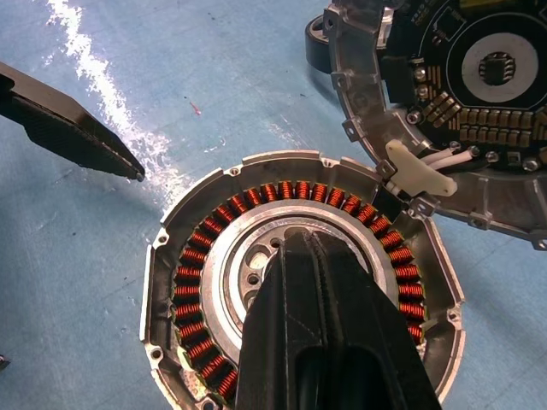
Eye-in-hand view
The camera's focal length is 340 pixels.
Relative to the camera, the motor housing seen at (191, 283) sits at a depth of 11.0 centimetres.
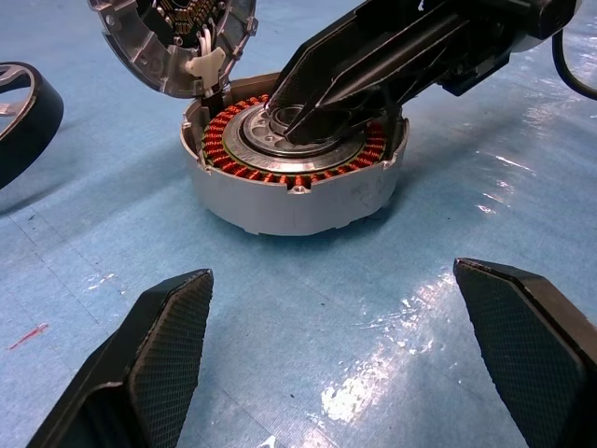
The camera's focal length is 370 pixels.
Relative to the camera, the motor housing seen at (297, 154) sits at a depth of 14.1 centimetres.
